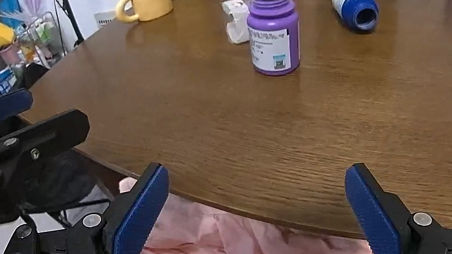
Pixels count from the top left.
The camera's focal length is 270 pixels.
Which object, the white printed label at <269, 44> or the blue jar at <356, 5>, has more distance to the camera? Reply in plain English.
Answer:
Between the white printed label at <269, 44> and the blue jar at <356, 5>, the object deeper in the scene is the blue jar.
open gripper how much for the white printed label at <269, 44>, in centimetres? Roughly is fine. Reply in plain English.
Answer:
A gripper closing on the white printed label at <269, 44> needs an opening of about 5cm.
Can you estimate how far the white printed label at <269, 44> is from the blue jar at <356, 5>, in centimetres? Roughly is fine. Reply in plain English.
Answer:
The estimated distance from the white printed label at <269, 44> to the blue jar at <356, 5> is 17cm.
